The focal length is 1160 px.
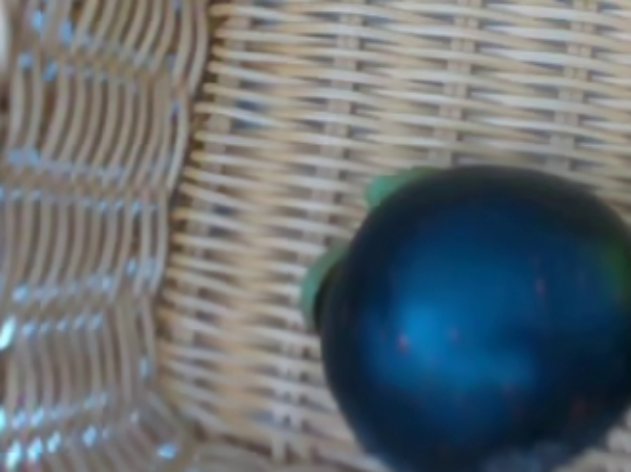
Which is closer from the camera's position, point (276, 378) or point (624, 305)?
point (624, 305)

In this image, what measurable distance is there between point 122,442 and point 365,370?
0.236 ft

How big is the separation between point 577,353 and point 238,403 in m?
0.10

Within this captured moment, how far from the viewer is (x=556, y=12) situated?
0.888 ft

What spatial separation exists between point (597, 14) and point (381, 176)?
0.210ft

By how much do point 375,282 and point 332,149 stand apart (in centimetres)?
7.7

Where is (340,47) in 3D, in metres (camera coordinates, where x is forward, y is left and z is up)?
(0.277, -0.006, 0.045)

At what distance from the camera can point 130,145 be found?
0.25 meters

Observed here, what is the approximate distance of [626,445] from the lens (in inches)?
10.23

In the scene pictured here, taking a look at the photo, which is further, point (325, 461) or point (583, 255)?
point (325, 461)

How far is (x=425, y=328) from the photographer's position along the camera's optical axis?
7.69 inches

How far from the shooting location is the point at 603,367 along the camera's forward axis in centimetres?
19.8

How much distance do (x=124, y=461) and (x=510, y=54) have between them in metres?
0.13

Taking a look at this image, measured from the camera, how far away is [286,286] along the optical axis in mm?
274

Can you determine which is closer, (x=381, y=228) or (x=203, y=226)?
(x=381, y=228)

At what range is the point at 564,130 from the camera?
0.27 metres

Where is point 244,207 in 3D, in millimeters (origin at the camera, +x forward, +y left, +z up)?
(276, 17, 7)

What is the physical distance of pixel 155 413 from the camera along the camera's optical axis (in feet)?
0.88

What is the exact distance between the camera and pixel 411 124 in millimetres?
274

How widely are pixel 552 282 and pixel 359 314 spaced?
34 millimetres

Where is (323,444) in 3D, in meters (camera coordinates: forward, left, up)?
(0.272, -0.002, -0.048)
